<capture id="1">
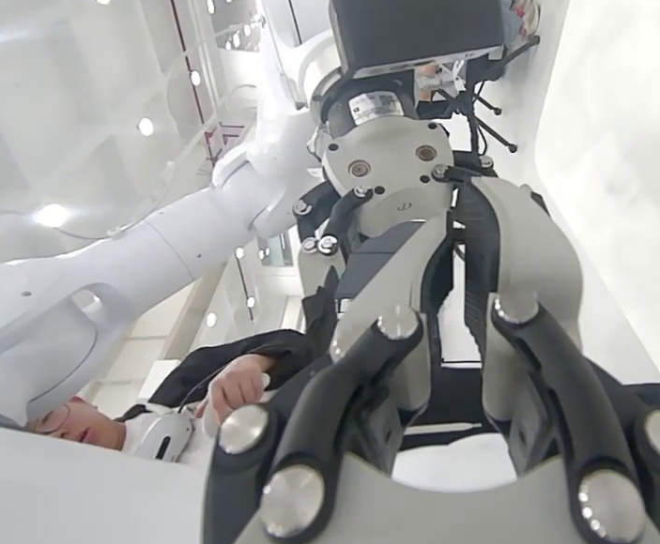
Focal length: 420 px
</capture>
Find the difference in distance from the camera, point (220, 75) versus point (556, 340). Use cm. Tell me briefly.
651.0 cm, approximately.
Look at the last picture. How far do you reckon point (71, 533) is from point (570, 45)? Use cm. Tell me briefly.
About 57.8 cm.
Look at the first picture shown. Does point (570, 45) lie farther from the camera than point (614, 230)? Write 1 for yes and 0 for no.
1
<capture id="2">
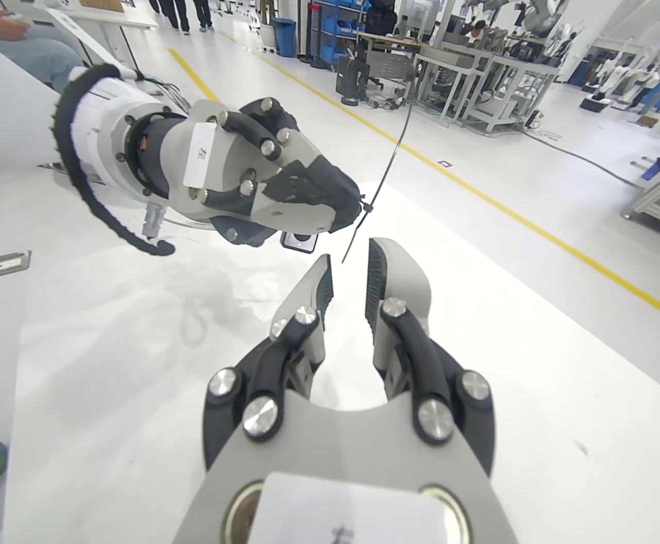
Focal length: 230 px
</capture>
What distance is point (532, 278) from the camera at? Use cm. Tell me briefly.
About 145.6 cm.
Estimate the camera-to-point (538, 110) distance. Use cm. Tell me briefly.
363.2 cm.
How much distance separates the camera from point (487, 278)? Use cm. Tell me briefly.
About 40.6 cm.
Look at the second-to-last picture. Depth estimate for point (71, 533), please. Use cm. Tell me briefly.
Its depth is about 33.7 cm.
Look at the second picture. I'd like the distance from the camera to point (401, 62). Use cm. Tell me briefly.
Maybe 351.6 cm.
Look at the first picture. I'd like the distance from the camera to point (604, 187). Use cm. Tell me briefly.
Its depth is about 33.3 cm.
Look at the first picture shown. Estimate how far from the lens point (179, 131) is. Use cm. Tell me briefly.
675.6 cm or so.
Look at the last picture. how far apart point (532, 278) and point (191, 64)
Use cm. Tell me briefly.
Best guess: 474.0 cm.
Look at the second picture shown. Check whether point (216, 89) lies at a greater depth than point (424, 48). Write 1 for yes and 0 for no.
0
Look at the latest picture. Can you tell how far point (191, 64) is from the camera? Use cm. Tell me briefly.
Roughly 320.9 cm.
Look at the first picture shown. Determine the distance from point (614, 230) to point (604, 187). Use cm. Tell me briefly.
About 4.6 cm, straight-line.
